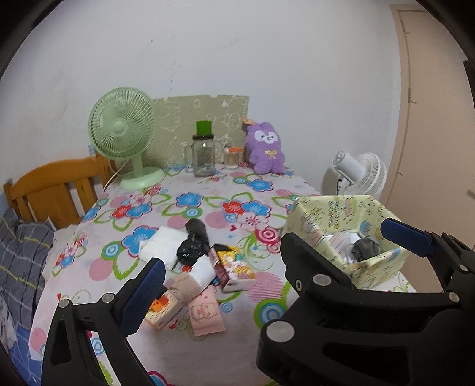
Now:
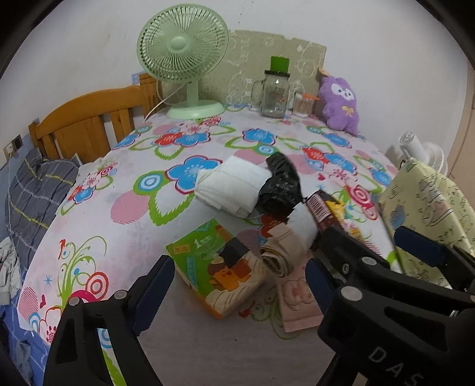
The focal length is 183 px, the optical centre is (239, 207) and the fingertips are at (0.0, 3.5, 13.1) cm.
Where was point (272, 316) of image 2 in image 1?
[188, 327]
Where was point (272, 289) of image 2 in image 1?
[187, 312]
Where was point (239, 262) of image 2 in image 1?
[162, 296]
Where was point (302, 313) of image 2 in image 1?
[205, 324]
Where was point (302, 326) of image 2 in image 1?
[205, 332]
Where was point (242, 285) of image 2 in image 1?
[163, 309]
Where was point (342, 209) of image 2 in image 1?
[233, 254]
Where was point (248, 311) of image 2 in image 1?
[174, 325]
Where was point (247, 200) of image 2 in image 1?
[170, 259]
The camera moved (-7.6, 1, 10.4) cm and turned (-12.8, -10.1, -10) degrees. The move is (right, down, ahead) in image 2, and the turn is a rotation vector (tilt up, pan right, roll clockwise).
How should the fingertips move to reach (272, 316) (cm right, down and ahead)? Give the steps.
Match in image 1: (188, 327)
Lens distortion: too large to triangulate
Estimated depth ≈ 12.6 cm
Right of the camera ≈ 2.6 cm
Down from the camera ≈ 8.6 cm
From the fingertips = (right, down, depth) − fingertips = (2.6, 8.6, 12.6) − (0.0, 3.5, 13.1) = (2.6, 5.1, -0.5) cm
Would the fingertips close on that exact spot? no
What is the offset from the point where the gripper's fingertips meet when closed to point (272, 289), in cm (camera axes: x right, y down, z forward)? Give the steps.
Match in image 1: (187, 312)
Lens distortion: too large to triangulate
Estimated depth ≈ 14.3 cm
Right of the camera ≈ 2.8 cm
Down from the camera ≈ 6.9 cm
From the fingertips = (right, down, depth) − fingertips = (2.8, 6.9, 14.3) − (0.0, 3.5, 13.1) = (2.8, 3.4, 1.2) cm
Would the fingertips close on that exact spot? no
